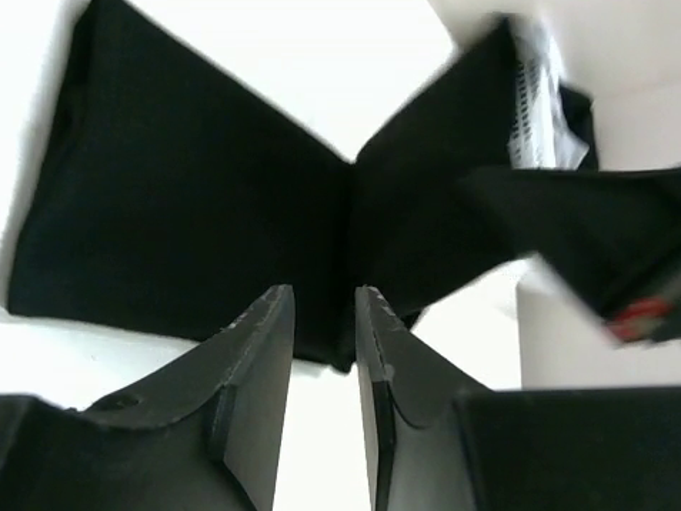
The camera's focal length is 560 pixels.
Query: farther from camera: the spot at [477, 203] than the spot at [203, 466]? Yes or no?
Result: yes
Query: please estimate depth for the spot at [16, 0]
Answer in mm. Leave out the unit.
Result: 236
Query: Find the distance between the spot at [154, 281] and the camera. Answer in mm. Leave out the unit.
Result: 273
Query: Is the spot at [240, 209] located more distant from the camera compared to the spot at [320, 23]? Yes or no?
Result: no
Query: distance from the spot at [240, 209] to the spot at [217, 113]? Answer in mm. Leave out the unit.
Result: 57
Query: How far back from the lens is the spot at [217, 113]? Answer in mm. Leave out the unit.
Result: 322
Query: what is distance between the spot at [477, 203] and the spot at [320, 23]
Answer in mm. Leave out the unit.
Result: 267
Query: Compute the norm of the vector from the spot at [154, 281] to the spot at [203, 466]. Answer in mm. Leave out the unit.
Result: 220
